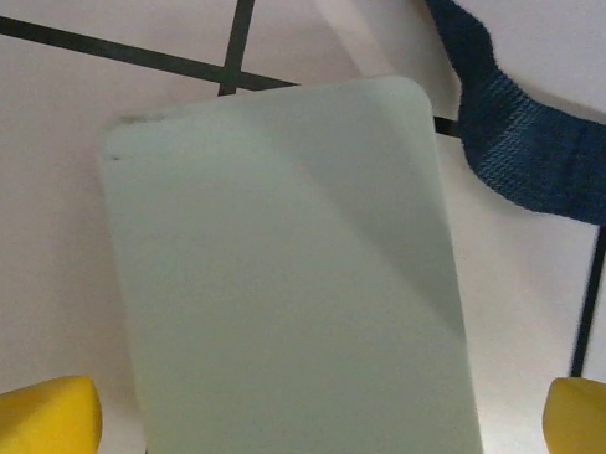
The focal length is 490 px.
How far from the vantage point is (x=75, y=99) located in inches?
4.40

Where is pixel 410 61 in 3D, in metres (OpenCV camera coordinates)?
(0.026, -0.040, 0.118)

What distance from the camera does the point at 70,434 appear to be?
8.6 cm

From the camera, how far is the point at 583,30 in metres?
0.12

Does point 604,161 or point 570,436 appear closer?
point 570,436

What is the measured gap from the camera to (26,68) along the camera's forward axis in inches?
4.36

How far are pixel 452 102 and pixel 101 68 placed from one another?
83 mm

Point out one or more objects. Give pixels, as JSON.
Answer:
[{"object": "pale green case", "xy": [291, 308]}]

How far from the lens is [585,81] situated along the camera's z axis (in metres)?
0.12

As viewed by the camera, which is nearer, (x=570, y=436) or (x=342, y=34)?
(x=570, y=436)

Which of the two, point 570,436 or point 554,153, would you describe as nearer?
point 570,436

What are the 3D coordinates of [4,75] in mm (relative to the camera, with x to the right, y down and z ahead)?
(-67, -34, 110)

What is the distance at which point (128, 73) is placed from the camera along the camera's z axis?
0.11m

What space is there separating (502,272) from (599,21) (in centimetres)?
6.8

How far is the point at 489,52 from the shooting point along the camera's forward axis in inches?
4.54

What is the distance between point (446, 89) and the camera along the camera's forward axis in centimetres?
11.9

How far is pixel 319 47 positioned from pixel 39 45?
0.209 ft

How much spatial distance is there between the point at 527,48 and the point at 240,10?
71mm
